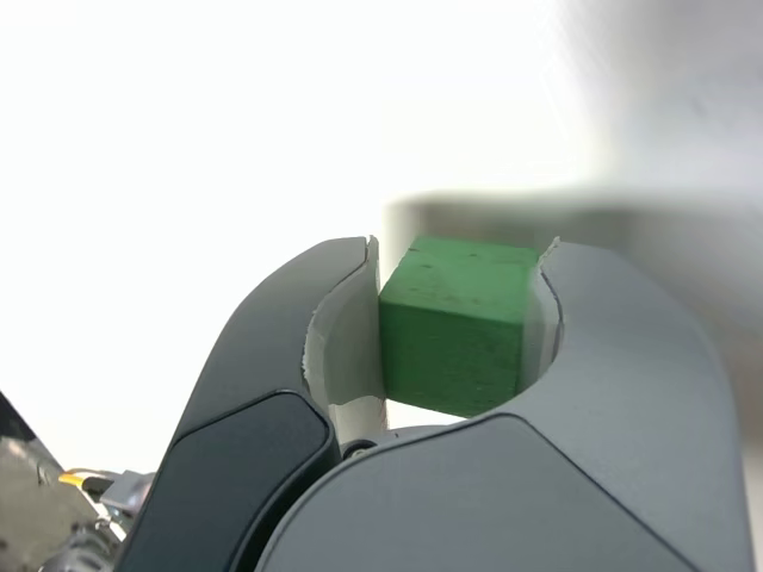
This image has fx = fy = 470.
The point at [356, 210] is 0.0 centimetres above the table.
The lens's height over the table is 14.1 centimetres.
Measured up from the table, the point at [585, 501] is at 10.6 centimetres.
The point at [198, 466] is 11.3 centimetres above the table.
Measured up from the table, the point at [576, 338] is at 7.7 centimetres.
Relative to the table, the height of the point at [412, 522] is 11.4 centimetres.
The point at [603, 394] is 8.8 centimetres above the table.
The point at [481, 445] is 10.1 centimetres above the table.
